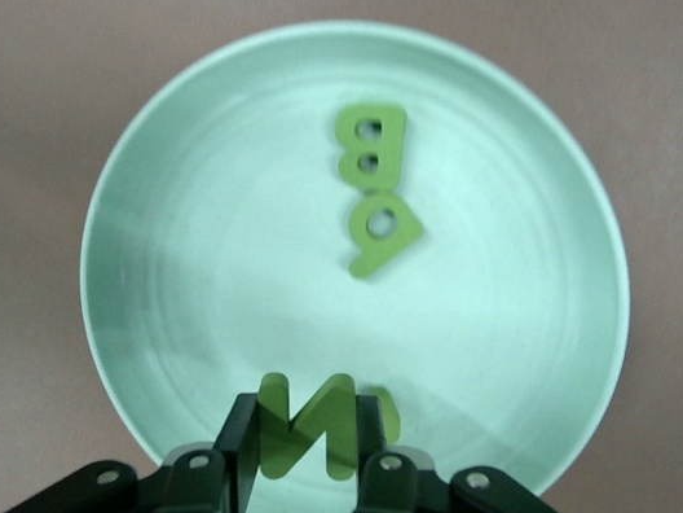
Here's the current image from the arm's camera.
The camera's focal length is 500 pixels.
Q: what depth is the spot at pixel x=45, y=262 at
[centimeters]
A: 22.3 cm
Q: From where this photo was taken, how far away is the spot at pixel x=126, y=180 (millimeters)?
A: 184 mm
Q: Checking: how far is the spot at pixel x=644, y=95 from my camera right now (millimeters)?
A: 170 mm
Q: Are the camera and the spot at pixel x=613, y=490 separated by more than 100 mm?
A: yep
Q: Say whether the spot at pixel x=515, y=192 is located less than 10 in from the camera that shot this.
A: yep
